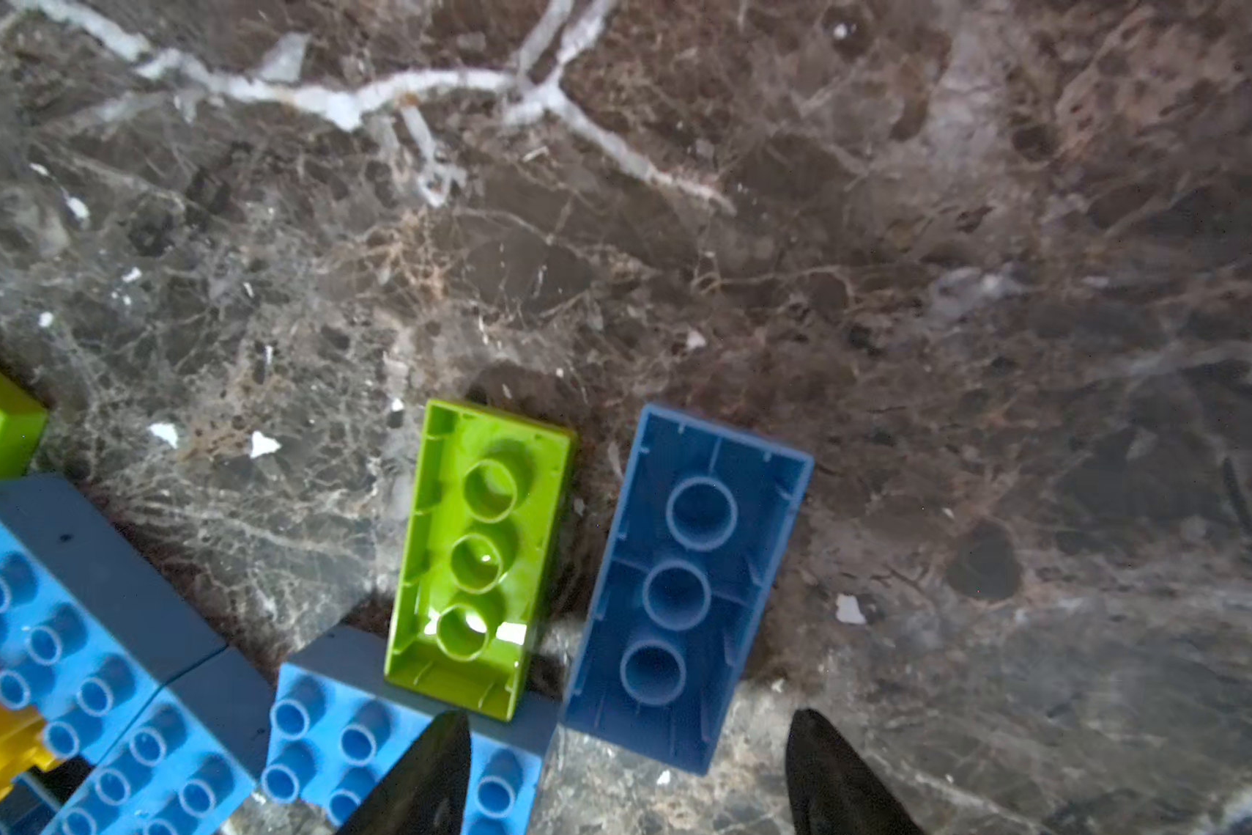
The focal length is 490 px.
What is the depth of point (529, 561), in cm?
11.2
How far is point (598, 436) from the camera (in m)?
0.116
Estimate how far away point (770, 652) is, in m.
0.118
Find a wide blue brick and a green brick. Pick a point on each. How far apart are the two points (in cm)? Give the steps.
Wide blue brick: pixel (178, 774), depth ≈ 12.1 cm
Green brick: pixel (495, 460), depth ≈ 10.5 cm
Gap across the image ≈ 11.0 cm
Depth gap = 12.1 − 10.5 = 1.6 cm
Straight-line distance = √(gap across the image² + depth gap²) = √(11.0² + 1.6²) = 11.1 cm
